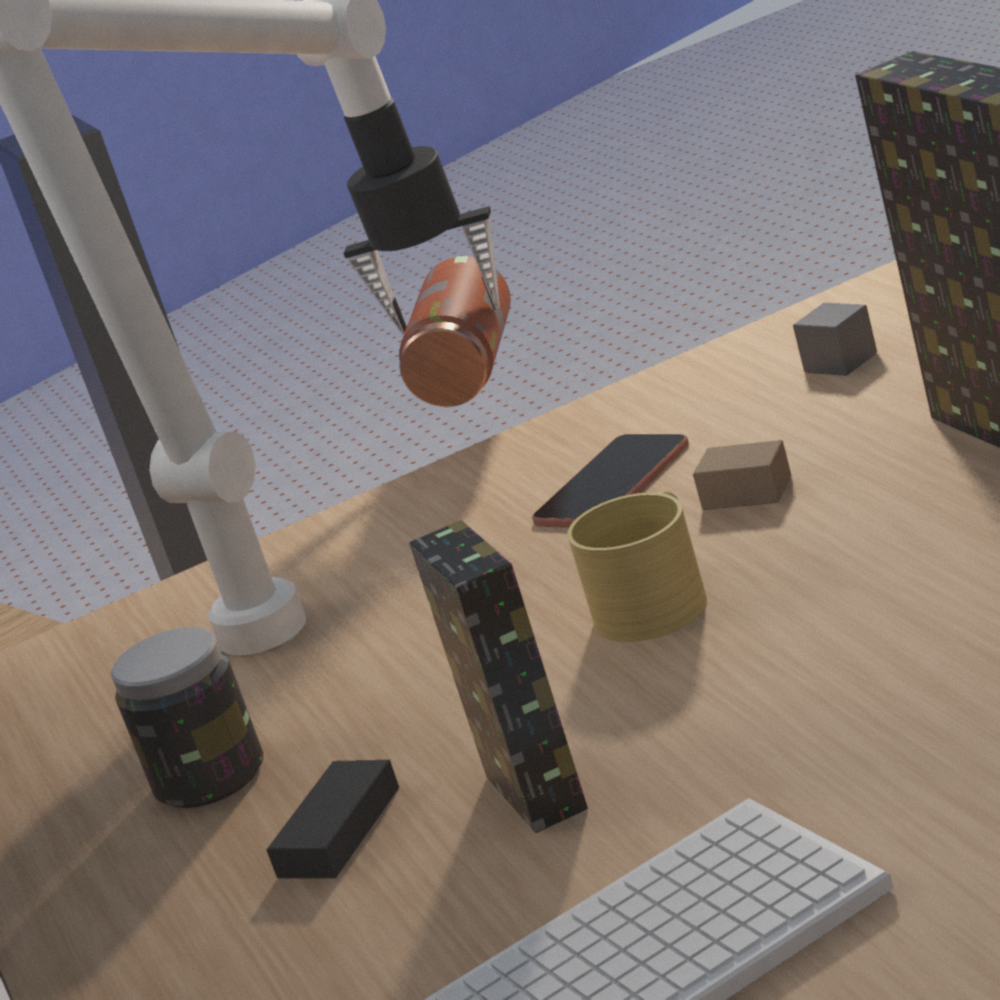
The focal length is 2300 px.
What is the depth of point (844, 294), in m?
2.132
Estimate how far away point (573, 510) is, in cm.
184.9
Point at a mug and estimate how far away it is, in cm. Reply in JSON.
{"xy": [639, 572], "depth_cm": 161.4}
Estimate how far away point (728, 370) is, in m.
2.045
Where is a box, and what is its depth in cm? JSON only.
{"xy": [333, 819], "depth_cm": 148.5}
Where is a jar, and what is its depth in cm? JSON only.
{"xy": [453, 334], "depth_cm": 195.6}
